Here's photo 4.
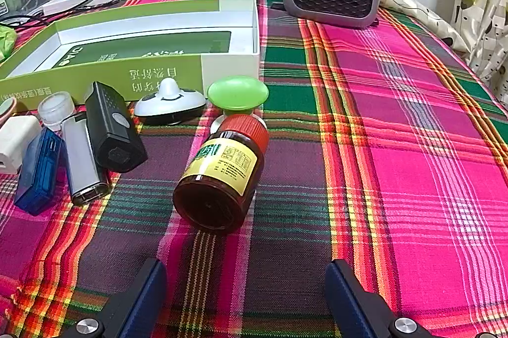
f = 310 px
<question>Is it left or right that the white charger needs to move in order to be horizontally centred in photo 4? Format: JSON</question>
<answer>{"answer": "right"}</answer>
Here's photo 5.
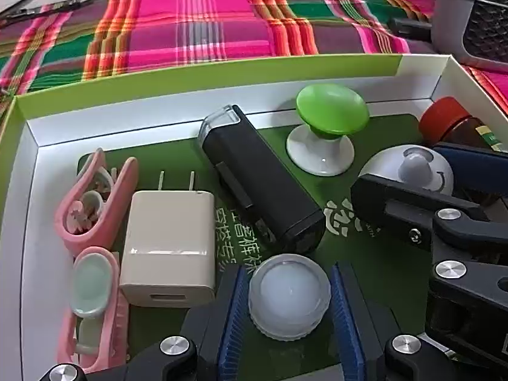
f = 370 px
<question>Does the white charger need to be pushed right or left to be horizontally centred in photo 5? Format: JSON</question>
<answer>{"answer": "right"}</answer>
